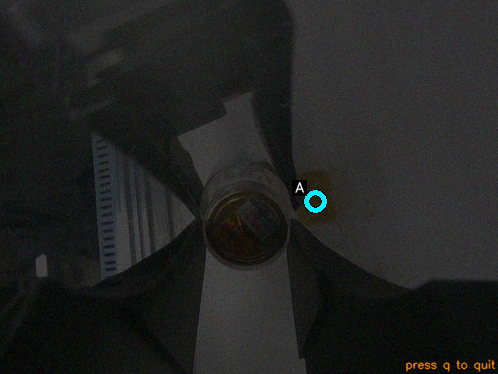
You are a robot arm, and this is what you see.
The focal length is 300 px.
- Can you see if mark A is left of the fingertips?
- no
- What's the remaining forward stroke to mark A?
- 12.4 cm
